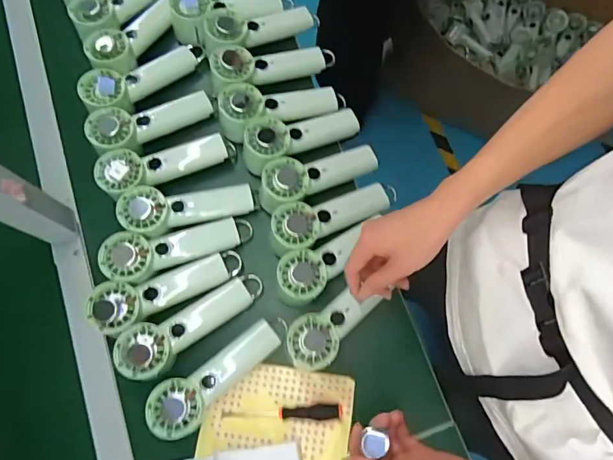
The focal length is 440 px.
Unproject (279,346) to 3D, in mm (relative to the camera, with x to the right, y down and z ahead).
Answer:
(-35, 154, 578)

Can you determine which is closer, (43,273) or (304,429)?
(304,429)

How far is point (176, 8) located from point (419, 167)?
36.93 inches

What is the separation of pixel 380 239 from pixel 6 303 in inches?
27.40

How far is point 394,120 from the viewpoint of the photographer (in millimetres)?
1331

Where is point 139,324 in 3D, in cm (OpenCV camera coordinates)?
(-20.5, 11.7, 54.6)

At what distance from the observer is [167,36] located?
0.715 metres

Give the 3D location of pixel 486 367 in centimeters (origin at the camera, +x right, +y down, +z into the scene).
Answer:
(17.5, 13.4, 41.9)

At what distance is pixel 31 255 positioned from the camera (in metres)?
0.792

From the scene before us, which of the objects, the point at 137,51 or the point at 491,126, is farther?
the point at 491,126

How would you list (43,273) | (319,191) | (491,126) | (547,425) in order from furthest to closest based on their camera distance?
1. (491,126)
2. (43,273)
3. (319,191)
4. (547,425)

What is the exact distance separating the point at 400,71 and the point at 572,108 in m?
0.910

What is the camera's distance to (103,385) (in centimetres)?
59.5

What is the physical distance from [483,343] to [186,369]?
35.7cm

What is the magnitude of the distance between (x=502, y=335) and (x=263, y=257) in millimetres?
331

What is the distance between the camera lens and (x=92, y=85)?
640 millimetres

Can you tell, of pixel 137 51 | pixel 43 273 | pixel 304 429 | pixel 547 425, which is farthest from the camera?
pixel 43 273

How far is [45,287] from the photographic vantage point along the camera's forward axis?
817 mm

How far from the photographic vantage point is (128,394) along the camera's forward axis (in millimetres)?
602

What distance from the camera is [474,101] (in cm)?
129.9

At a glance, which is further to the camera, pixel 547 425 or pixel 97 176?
pixel 97 176

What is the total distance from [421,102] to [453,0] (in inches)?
18.78

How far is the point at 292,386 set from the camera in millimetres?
577
